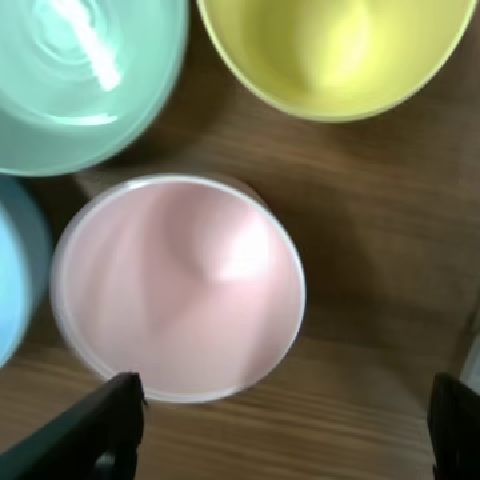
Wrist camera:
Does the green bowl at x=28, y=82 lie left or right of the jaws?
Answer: left
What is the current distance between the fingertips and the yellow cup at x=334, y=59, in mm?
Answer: 152
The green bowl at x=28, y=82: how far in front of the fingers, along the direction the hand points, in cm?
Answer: 13.1
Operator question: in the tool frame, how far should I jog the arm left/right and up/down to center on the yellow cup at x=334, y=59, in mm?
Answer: 20 right and 60 up
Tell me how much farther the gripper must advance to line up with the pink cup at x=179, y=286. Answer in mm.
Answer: 104
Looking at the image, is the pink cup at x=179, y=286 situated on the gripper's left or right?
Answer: left
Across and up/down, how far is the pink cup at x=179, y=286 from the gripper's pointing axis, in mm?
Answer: 52 left and 37 down
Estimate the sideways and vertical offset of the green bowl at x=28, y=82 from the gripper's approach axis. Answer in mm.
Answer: 115 left and 52 up
